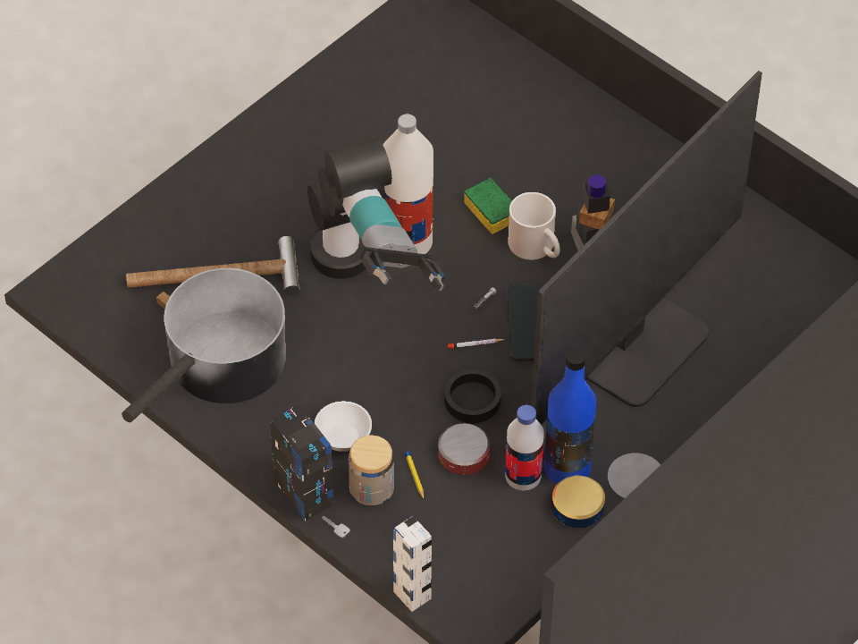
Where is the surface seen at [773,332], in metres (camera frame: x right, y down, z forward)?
(0.585, 0.017, 4.792)

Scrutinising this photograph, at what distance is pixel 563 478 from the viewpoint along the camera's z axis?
15.026 feet

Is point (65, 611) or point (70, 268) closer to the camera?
point (70, 268)

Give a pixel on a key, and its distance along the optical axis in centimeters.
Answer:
(338, 529), 454.0 centimeters

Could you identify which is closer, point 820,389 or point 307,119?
point 820,389

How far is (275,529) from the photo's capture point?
5.608m

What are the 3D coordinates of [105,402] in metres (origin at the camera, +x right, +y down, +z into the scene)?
(-0.666, 0.164, 5.796)

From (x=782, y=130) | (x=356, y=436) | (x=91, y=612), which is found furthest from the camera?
(x=782, y=130)

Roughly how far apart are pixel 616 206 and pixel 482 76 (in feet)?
1.265

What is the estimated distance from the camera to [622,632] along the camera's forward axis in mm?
4337

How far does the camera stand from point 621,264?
4.498 meters

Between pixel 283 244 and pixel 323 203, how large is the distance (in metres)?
0.177

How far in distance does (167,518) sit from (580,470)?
1.310 metres

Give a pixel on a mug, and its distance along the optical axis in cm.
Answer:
[533,226], 481.9 cm

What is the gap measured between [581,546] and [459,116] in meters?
1.285

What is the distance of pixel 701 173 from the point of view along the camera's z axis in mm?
4580

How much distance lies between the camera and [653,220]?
451.3 centimetres

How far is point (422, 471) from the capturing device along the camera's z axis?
15.135ft

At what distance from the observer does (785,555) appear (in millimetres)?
4766
